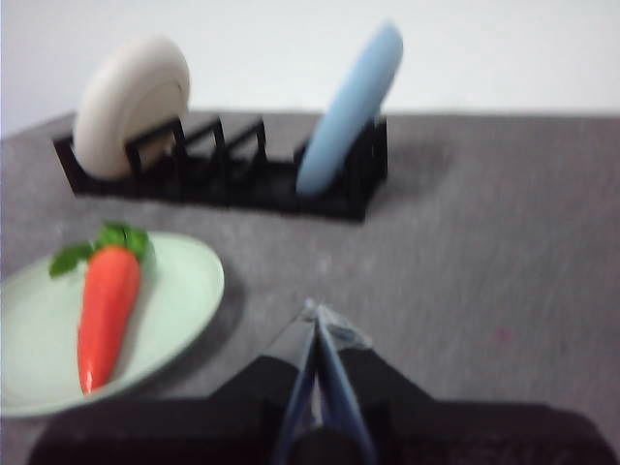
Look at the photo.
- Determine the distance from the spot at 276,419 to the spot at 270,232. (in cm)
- 39.2 centimeters
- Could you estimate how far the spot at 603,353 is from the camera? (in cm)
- 28.4 centimeters
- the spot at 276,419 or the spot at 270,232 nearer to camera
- the spot at 276,419
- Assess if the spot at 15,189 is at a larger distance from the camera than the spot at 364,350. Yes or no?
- yes
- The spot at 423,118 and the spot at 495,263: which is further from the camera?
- the spot at 423,118
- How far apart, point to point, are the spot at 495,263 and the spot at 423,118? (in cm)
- 41.1 centimeters
